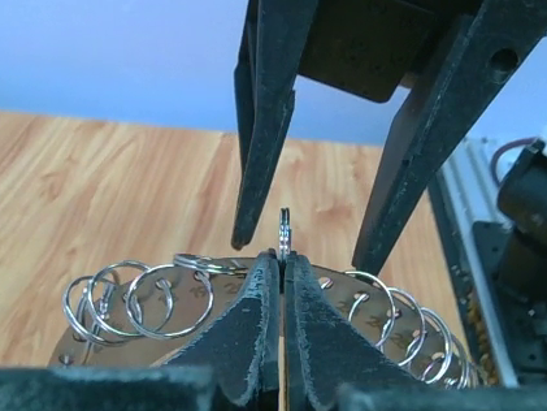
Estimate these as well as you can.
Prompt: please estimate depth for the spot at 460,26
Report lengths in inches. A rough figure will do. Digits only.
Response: 6

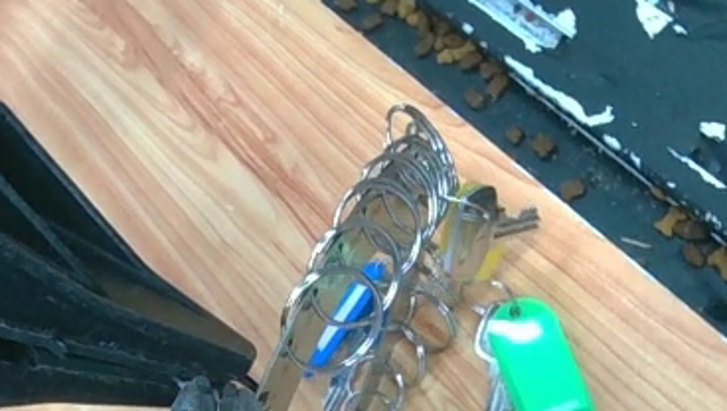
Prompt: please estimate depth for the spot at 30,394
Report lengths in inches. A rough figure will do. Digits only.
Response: 5

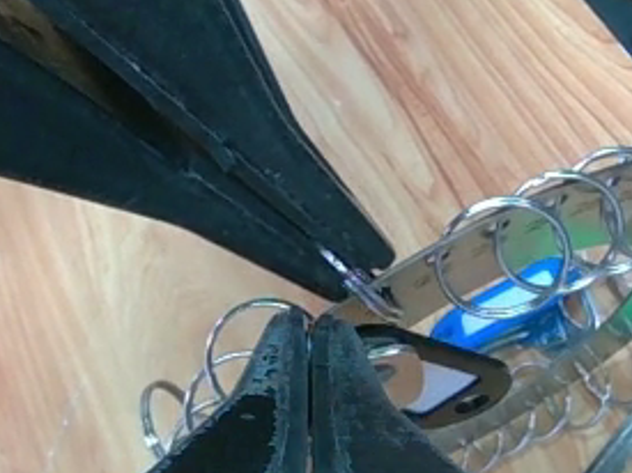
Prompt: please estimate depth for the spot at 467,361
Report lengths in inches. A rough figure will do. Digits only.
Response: 7

